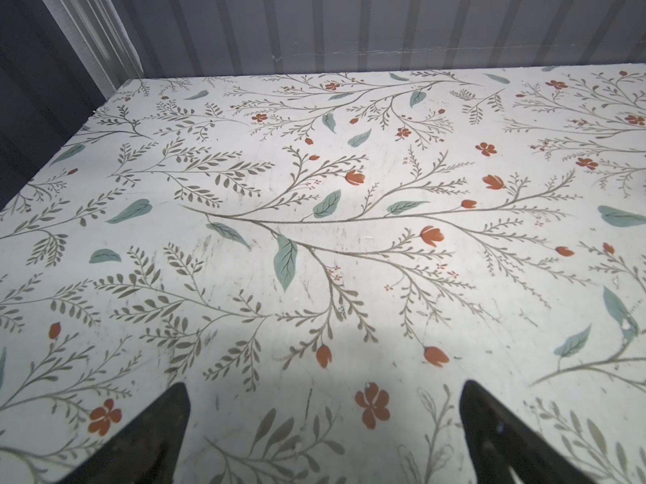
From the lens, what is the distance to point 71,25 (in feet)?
1.017

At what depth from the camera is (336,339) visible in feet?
0.483

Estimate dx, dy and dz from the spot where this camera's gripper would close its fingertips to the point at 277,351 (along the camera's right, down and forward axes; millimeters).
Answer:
(-24, 4, 51)

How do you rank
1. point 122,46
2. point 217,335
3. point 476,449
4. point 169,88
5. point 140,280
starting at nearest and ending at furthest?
point 476,449 → point 217,335 → point 140,280 → point 169,88 → point 122,46

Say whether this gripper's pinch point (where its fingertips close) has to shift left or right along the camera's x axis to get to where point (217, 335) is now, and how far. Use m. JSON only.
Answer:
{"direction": "left", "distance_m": 0.058}

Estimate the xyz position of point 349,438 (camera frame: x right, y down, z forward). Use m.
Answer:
(0.012, 0.082, 0.122)

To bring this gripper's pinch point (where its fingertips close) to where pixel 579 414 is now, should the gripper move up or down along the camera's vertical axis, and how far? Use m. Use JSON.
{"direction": "down", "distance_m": 0.022}

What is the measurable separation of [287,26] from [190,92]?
0.141 m

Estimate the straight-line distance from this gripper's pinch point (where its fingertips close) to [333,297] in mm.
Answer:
70

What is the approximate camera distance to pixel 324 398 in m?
0.131

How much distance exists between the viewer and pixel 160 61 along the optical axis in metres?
0.371

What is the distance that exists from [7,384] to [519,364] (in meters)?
0.263

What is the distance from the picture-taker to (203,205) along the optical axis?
0.687 feet

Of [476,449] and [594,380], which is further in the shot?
[594,380]

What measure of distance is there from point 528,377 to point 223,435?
147 mm

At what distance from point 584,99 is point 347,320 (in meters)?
0.322

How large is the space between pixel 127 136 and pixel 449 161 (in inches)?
11.92

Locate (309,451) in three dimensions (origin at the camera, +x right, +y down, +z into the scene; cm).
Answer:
(-0.6, 8.6, 12.0)

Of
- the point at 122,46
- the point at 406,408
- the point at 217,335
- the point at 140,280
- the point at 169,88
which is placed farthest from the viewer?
the point at 122,46

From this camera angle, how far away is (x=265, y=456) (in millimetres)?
120

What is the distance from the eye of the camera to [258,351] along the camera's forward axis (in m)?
0.145

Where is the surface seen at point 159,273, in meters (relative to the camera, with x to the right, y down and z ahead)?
(-0.106, 0.019, 0.176)

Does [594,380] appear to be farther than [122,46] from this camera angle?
No

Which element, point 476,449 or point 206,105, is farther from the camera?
point 206,105

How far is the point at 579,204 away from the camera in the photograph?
0.631ft

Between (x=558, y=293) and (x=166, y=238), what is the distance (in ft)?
0.822

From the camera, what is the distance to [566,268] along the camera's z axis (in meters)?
0.165
